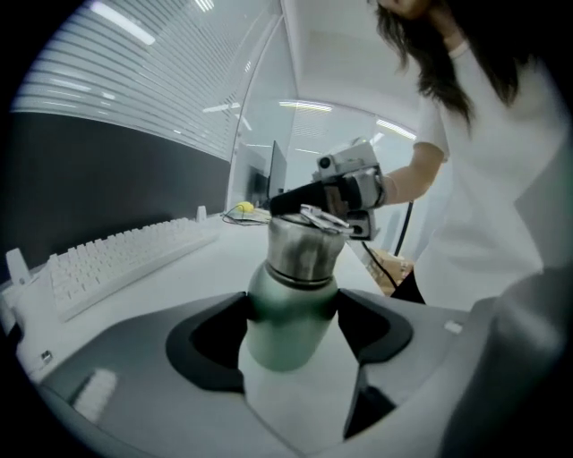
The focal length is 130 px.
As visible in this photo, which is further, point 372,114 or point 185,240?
point 372,114

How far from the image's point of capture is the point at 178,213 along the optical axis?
0.352 metres

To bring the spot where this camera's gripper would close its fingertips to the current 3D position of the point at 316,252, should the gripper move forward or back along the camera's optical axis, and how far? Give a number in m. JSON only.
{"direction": "back", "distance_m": 0.023}

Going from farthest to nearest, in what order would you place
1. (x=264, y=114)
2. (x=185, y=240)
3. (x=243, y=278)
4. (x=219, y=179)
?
(x=264, y=114) > (x=219, y=179) > (x=185, y=240) > (x=243, y=278)

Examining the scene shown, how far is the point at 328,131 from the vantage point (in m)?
1.596

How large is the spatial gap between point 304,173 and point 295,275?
1.897 meters

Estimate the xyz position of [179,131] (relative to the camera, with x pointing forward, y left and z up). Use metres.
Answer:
(0.292, 0.329, 0.296)

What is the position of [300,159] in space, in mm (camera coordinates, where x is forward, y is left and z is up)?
(1760, -178, 955)

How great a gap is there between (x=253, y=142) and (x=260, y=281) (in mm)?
938

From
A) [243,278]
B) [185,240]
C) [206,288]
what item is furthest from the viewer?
[185,240]

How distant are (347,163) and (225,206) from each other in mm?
593

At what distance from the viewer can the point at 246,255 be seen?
0.974ft

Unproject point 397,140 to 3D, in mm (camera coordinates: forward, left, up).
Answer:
(1432, -1588, 1267)

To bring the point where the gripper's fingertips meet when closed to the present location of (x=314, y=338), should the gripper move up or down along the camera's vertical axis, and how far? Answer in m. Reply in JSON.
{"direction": "down", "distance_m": 0.041}

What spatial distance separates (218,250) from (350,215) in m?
0.280

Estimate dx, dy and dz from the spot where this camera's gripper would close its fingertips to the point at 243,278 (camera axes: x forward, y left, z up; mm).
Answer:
(107, 84, -34)

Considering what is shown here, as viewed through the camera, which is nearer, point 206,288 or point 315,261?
point 315,261

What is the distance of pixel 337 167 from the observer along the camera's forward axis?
0.175 m

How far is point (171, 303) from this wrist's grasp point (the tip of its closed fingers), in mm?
163

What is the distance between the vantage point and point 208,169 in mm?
431

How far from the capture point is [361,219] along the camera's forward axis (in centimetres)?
17.1

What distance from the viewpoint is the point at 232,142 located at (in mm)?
571

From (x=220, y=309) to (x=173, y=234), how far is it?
27.7 centimetres

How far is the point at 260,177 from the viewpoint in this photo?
0.951 meters

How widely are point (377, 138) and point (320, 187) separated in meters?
2.146

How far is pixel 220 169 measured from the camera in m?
0.502

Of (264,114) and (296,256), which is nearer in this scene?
(296,256)
